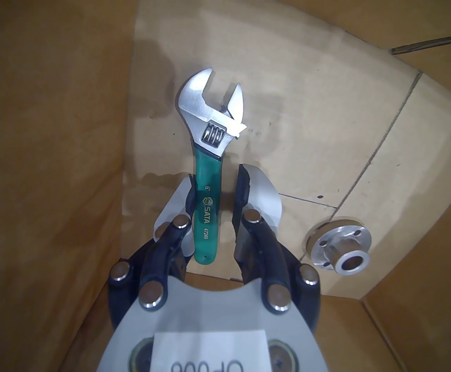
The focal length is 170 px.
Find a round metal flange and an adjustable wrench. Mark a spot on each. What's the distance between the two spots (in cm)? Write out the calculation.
Round metal flange: at (337, 248), depth ~ 14.4 cm
Adjustable wrench: at (207, 197), depth ~ 12.6 cm
Gap in the image plane ~ 12.4 cm
Depth gap = 14.4 - 12.6 = 1.8 cm
Distance = sqrt(gap in the image plane**2 + depth gap**2) = sqrt(12.4**2 + 1.8**2) = 12.5 cm
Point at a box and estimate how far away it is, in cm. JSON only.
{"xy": [317, 88], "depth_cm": 10.3}
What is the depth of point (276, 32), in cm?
9.2
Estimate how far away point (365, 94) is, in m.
0.103
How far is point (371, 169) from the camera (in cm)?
12.5
